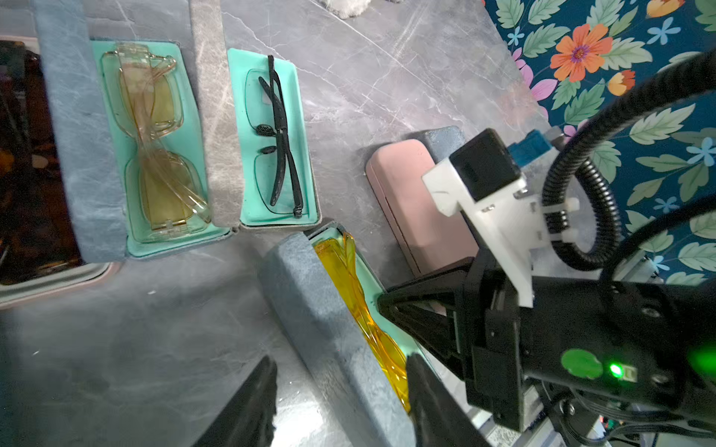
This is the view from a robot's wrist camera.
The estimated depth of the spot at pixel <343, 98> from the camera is 0.287 meters.
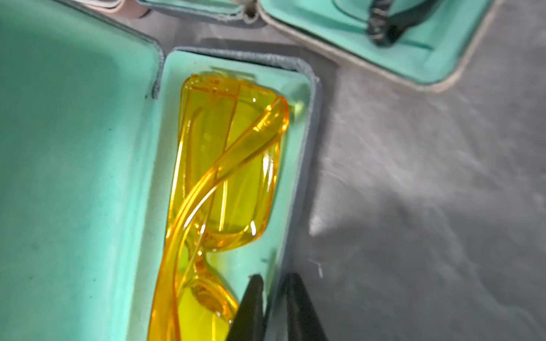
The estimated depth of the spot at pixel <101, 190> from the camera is 0.109 meters.
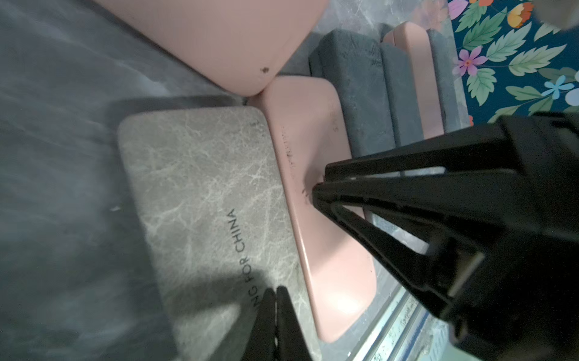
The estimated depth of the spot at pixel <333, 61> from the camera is 0.153 meters.
